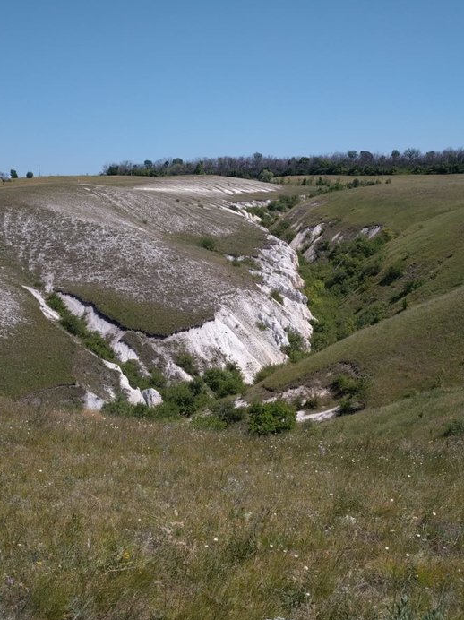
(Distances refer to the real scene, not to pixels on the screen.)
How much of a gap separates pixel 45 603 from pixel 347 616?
2364 millimetres

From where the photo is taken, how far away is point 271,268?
221 feet

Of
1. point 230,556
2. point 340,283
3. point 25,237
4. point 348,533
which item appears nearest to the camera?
point 230,556

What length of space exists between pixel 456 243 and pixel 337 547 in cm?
5844

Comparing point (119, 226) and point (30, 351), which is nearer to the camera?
point (30, 351)

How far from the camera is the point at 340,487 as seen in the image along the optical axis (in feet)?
29.2

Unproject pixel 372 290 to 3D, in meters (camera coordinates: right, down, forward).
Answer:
(14.57, -2.01, 61.77)

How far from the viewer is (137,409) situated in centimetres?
3474

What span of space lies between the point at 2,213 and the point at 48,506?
204ft

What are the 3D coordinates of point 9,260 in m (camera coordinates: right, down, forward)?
(-19.99, -4.47, 53.17)

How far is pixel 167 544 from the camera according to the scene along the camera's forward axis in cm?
600

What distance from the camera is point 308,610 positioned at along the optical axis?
15.9 feet

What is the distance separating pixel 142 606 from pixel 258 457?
6.58 metres

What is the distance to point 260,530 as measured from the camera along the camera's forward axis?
21.8 feet

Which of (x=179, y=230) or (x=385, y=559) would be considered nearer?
(x=385, y=559)

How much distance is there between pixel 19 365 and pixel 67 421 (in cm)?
2482

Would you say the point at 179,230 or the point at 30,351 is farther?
the point at 179,230

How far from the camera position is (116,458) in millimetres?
10211

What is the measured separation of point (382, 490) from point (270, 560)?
3.63 meters

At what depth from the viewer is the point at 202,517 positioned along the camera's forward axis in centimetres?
706

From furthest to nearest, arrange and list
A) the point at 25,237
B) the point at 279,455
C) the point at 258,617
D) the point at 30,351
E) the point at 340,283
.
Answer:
the point at 340,283
the point at 25,237
the point at 30,351
the point at 279,455
the point at 258,617

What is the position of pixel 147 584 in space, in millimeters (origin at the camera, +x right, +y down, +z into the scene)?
(-725, 2352, 5092)

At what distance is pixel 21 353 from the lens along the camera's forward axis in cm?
3743
